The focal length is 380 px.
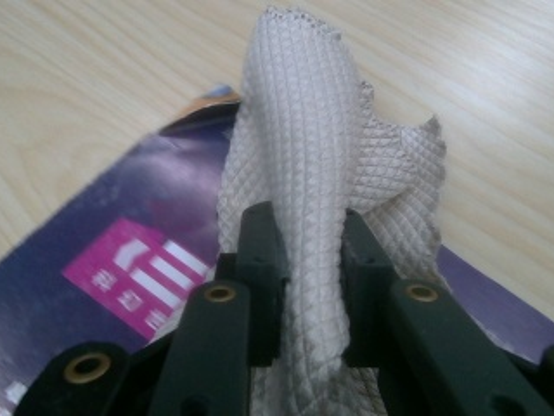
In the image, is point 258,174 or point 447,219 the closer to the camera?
point 258,174

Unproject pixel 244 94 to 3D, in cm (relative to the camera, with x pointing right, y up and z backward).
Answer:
(-0.9, 3.1, -10.3)

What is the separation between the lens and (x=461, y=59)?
0.16 metres

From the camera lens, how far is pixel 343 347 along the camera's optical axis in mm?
70

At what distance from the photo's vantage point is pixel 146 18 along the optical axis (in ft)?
0.56

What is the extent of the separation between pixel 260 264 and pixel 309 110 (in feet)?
0.14

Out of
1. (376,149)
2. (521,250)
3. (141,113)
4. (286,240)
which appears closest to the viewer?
(286,240)

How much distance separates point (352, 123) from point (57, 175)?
4.21 inches

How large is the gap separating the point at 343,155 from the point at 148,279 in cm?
6.5

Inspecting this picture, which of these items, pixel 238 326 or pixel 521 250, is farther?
pixel 521 250

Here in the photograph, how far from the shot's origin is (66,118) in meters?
0.15

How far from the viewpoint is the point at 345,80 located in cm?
9.8

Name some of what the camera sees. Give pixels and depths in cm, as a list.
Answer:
- cover (68, 328): 10.2 cm
- white waffle-weave cloth (319, 174): 8.6 cm

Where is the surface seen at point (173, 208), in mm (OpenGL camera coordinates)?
(-32, 0, -117)

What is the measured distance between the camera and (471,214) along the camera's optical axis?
132mm

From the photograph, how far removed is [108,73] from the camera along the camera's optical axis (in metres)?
0.16

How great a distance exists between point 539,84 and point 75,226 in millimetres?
184

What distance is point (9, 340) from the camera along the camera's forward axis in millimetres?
101
